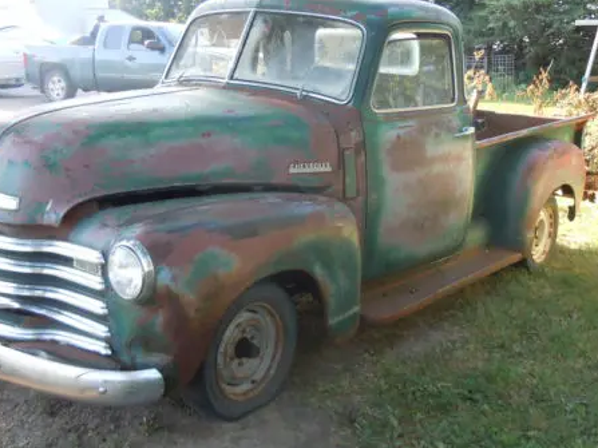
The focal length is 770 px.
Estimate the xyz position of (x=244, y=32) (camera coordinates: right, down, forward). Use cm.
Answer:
(-32, -112, 449)

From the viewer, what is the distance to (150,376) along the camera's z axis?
2.95 m

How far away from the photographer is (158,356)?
3.06m

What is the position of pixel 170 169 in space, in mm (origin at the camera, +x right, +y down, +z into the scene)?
(-584, -250, 3498)

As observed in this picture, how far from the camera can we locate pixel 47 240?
10.6ft

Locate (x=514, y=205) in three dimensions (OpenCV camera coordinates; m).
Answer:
(1.53, -0.13, 5.45)

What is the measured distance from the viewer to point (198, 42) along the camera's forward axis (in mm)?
4877

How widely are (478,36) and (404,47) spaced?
2081cm

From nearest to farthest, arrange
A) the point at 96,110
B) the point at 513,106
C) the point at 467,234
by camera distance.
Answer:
the point at 96,110
the point at 467,234
the point at 513,106

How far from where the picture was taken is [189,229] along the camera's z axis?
3.12 metres

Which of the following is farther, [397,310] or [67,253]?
[397,310]

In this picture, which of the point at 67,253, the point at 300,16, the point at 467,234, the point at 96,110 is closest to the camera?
the point at 67,253

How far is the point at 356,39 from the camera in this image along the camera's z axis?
4.33m

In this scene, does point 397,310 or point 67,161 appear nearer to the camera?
point 67,161

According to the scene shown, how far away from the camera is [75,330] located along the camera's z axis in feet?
10.5

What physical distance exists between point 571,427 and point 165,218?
2144mm

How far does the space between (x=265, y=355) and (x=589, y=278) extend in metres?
3.12

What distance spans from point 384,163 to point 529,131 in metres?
1.85

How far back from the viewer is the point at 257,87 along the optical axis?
434 centimetres

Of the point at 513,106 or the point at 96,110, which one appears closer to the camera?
the point at 96,110

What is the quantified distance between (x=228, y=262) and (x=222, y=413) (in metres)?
0.77

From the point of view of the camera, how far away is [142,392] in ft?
9.56

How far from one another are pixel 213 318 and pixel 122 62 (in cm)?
1335
